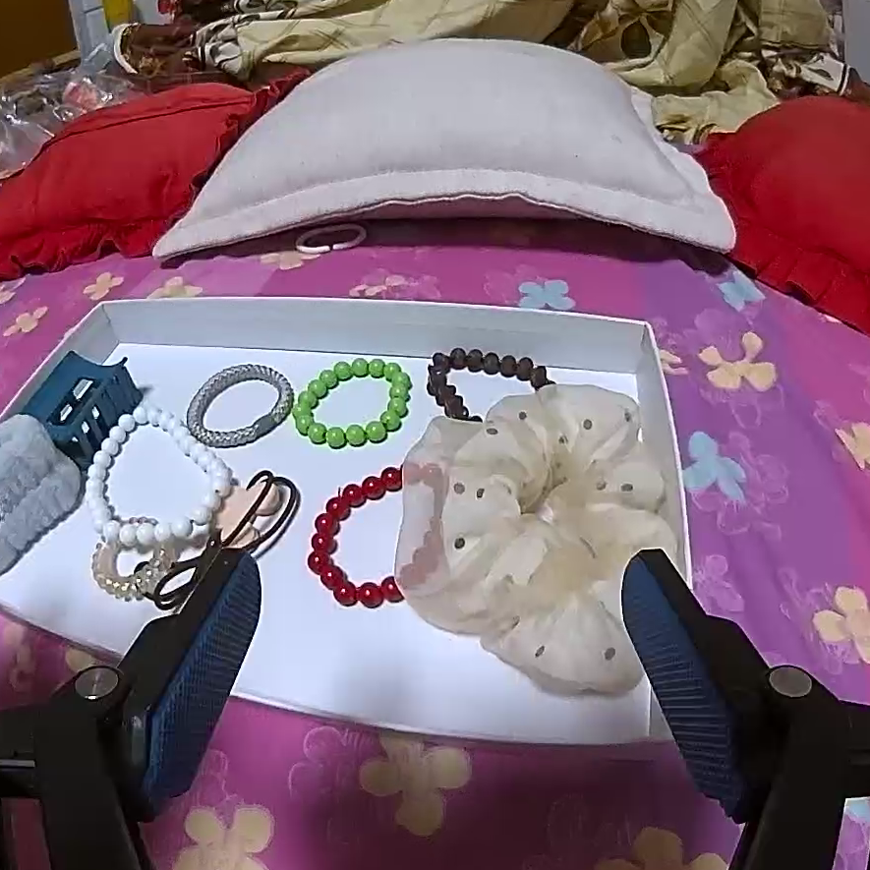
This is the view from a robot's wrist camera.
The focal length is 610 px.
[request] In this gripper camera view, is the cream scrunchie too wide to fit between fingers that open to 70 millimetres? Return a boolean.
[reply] true
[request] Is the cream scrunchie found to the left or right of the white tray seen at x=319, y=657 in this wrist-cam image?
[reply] right
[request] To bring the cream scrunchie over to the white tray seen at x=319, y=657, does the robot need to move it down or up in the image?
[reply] down
